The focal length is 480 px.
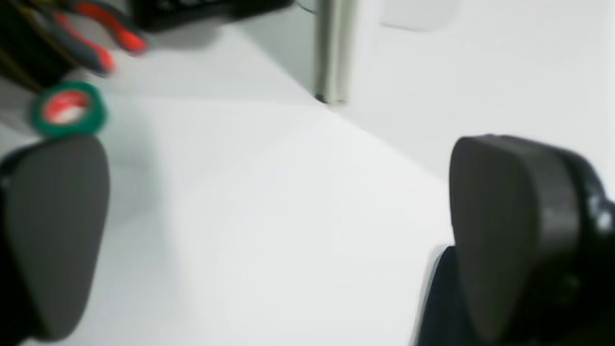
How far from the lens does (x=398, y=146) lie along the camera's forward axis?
0.340m

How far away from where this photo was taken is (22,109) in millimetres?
407

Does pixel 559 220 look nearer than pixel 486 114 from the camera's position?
Yes

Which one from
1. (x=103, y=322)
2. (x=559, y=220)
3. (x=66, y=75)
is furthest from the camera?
(x=66, y=75)

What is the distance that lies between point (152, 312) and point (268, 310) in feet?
0.234

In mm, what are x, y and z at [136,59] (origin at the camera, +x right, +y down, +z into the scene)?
(-152, -101, 420)

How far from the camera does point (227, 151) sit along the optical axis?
349 millimetres

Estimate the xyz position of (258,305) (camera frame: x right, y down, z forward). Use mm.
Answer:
(-30, 78, 284)

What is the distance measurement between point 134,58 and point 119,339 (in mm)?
248

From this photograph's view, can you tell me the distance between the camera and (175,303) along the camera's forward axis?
0.951ft

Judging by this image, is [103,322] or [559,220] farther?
[103,322]

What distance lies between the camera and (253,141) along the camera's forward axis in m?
0.353

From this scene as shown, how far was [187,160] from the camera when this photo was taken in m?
0.347

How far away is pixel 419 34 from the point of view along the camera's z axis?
0.412 meters

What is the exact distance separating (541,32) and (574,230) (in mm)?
387

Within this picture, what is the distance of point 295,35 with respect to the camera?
0.416 m

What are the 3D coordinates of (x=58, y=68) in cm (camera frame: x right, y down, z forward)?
(-20.5, -8.6, 38.7)

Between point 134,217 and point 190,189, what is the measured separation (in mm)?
42

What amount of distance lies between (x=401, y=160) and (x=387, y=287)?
0.300 ft

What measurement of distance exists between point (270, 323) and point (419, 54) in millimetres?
244

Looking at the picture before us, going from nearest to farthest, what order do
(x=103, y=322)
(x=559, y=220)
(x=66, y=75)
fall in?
(x=559, y=220) < (x=103, y=322) < (x=66, y=75)

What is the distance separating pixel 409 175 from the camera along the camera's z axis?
0.325 metres
